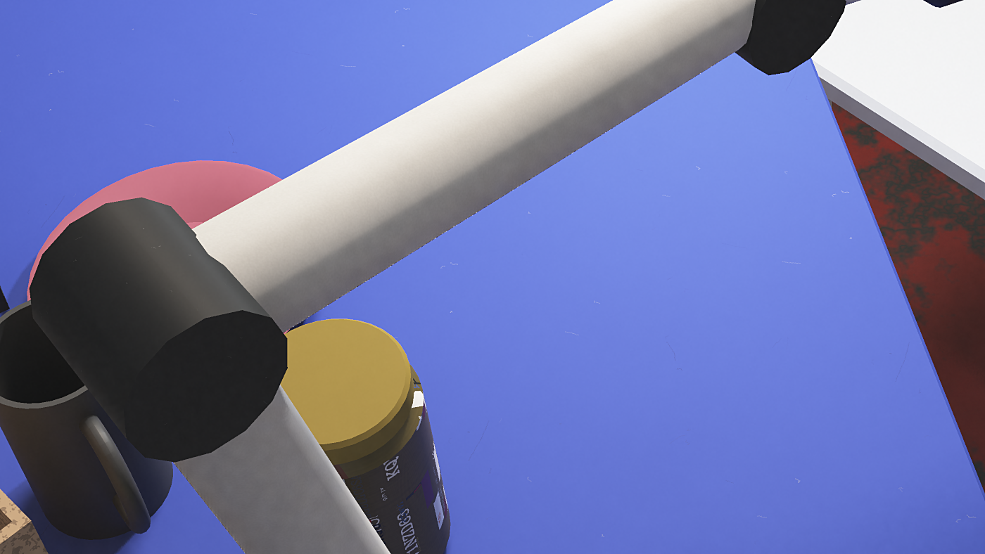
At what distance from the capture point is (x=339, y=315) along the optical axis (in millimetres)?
1024

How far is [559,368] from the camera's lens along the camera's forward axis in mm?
984

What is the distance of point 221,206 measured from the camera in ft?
3.53

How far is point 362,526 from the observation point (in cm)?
65.0

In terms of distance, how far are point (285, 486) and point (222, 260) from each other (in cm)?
8.7

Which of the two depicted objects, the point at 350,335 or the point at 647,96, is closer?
the point at 647,96

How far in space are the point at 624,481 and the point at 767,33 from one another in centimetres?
27.8

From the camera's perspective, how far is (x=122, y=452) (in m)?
0.91

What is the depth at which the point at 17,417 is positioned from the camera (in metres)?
0.87

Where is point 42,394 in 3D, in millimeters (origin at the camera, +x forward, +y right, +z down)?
(946, -225, 59)

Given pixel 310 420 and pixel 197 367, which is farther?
pixel 310 420

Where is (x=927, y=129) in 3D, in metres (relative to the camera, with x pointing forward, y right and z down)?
(1.500, 0.346, -0.117)

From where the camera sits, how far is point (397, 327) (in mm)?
1014

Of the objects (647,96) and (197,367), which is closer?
(197,367)

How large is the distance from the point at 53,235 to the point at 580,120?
0.49 meters

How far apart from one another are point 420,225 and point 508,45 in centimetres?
56.8

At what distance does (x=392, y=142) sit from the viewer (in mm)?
604
